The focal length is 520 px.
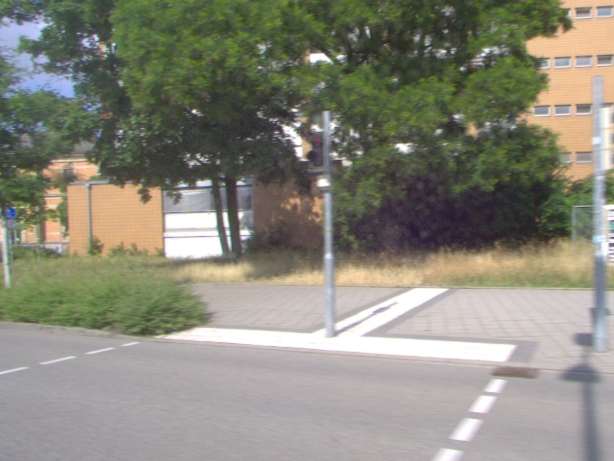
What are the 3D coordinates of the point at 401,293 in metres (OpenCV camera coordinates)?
(2.36, 1.50, 12.78)

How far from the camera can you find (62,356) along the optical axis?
803cm

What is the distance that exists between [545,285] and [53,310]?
35.6 ft

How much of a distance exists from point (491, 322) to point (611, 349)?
7.73 ft

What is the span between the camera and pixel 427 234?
25910 millimetres

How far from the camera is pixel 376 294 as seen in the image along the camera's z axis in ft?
41.7

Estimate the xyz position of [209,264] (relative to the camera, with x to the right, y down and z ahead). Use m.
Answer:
(-3.81, 1.30, 21.59)

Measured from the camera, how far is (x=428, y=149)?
14.8m

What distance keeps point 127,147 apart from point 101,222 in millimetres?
16873

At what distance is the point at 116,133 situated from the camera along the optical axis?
2027cm

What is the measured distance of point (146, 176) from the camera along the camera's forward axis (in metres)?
21.4

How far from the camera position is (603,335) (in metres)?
6.35

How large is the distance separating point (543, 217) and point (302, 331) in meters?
16.2

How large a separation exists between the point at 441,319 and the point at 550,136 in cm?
1039

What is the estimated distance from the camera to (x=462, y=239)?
23.9 meters

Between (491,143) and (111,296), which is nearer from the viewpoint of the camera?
(111,296)

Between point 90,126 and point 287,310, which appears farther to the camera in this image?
point 90,126

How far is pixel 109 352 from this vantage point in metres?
8.24

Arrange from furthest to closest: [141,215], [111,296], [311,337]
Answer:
[141,215] → [111,296] → [311,337]

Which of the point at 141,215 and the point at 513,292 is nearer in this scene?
the point at 513,292

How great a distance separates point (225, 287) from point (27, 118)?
248 inches

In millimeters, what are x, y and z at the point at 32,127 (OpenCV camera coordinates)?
(-6509, -2340, 13711)

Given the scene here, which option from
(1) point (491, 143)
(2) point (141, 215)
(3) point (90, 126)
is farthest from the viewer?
(2) point (141, 215)
